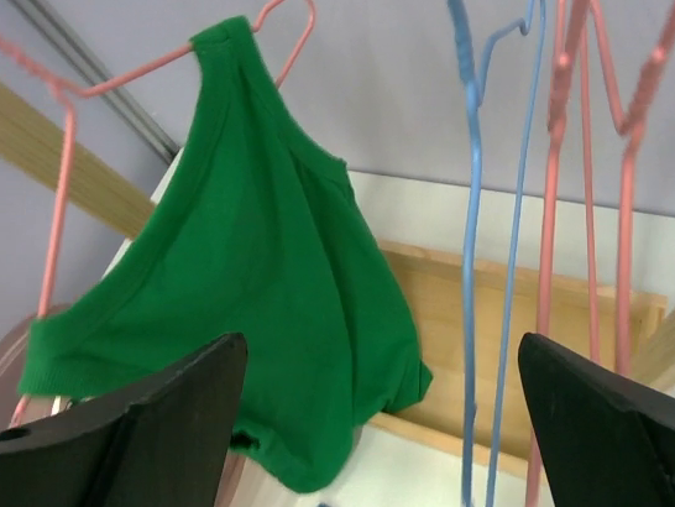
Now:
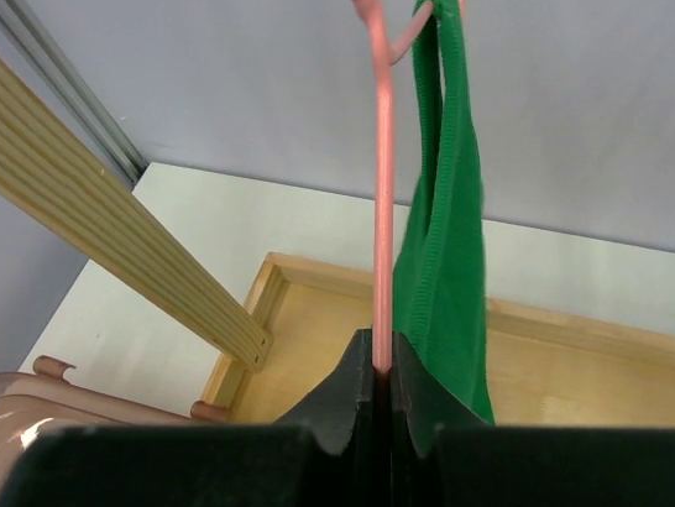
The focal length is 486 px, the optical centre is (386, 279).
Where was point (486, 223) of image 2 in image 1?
[443, 186]
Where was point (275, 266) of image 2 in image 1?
hidden
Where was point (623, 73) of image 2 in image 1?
[500, 51]
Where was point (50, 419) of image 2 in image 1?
hidden
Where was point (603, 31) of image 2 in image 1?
[471, 18]
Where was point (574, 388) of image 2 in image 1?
[496, 324]
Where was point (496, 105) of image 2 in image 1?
[415, 84]
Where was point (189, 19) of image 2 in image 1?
[180, 33]
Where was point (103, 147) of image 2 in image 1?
[142, 137]
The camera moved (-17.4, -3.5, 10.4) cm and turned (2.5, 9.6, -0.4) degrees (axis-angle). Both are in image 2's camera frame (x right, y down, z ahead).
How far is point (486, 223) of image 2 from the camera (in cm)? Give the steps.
Match in image 1: (443, 186)
Lens distortion: small
Corrected for the turn = (443, 186) rotated by (-2.5, -9.6, 0.4) degrees = (362, 208)
Disparity in x = 362 − 486 = -124 px
Pixels from centre = 362 − 386 = -24 px
Depth = (focal length × move right − pixels from centre × move ahead) / disparity = (486 × (-17.4) − (-24) × 10.4) / (-124) = (-8456.4 − (-249.6)) / (-124) = -8206.8 / (-124) = 66.2 cm
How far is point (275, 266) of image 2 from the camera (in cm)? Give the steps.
Match in image 1: hidden, so can't triangulate
Depth by eye ≈ 58.9 cm
